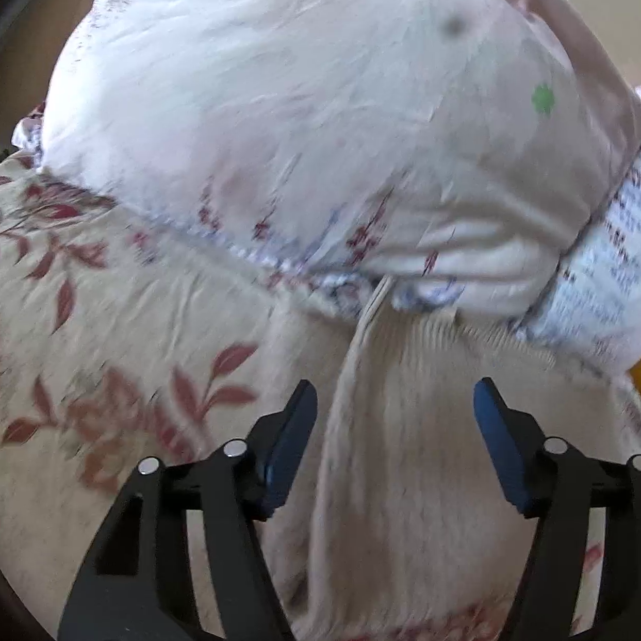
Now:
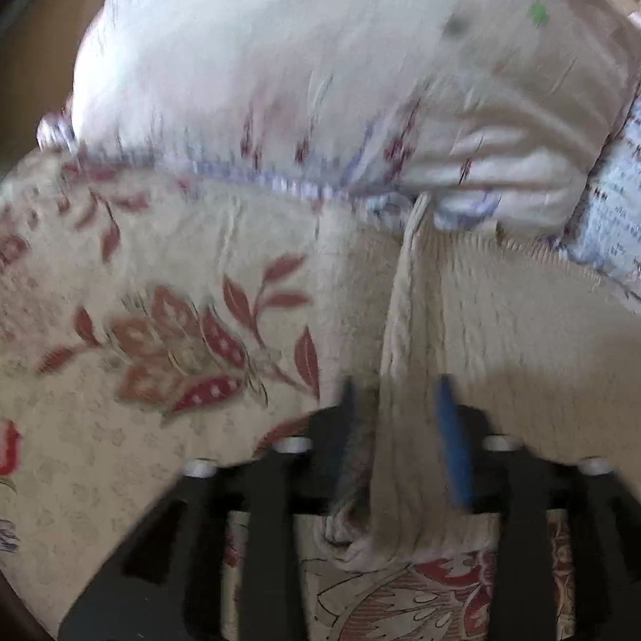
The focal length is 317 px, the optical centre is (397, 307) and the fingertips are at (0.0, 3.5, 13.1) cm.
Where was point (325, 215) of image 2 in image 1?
[280, 298]
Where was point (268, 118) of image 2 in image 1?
[228, 191]
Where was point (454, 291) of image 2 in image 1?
[398, 387]
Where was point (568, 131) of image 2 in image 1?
[547, 222]
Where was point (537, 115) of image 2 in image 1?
[517, 209]
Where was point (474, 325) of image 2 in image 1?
[414, 425]
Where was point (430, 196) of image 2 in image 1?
[392, 282]
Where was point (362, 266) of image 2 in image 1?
[310, 366]
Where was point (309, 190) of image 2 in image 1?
[267, 260]
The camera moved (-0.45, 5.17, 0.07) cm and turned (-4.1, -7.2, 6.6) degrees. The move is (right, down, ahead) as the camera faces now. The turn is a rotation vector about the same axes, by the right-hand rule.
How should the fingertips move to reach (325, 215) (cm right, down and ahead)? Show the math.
Match in image 1: (280, 298)
Lens distortion: small
Corrected for the turn = (280, 298) rotated by (4.1, 7.2, -6.6) degrees = (322, 287)
Parallax in y = 287 - 215 = 72 px
Pixels from centre = 287 - 307 = -20 px
Depth = (focal length * move down - pixels from centre * move ahead) / parallax = (317 * 5.17 - (-20) * 0.07) / 72 = (1638.89 - (-1.4)) / 72 = 1640.29 / 72 = 22.8 cm
Right of the camera: about -5.4 cm
Down from the camera: about -7.0 cm
Offset = (right, down, depth) - fingertips = (-5.4, -7.0, 22.8) - (0.0, 3.5, 13.1) = (-5.4, -10.5, 9.7) cm
Between the fingers? no
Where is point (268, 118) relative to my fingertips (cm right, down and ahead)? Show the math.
Match in image 1: (228, 191)
Lens distortion: too large to triangulate
Depth: about 16.3 cm
Right of the camera: about -8.2 cm
Down from the camera: about -12.0 cm
Offset = (right, down, depth) - fingertips = (-8.2, -12.0, 16.3) - (0.0, 3.5, 13.1) = (-8.2, -15.5, 3.2) cm
Between the fingers? no
